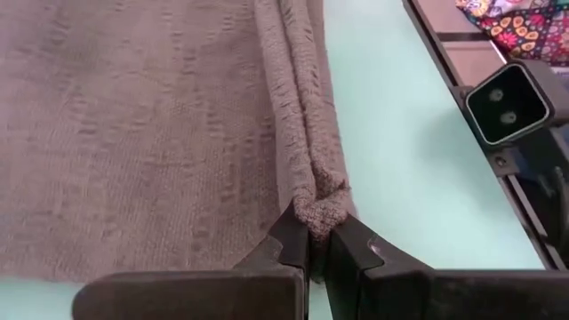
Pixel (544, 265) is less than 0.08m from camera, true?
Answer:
no
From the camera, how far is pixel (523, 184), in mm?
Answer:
182mm, roughly.
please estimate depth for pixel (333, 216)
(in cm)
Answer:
8.5cm, roughly.
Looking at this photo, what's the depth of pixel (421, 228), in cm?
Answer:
Approximately 16.0cm.
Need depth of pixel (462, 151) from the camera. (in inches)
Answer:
About 7.2in from the camera.
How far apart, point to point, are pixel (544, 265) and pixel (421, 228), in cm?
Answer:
Around 8.0cm.
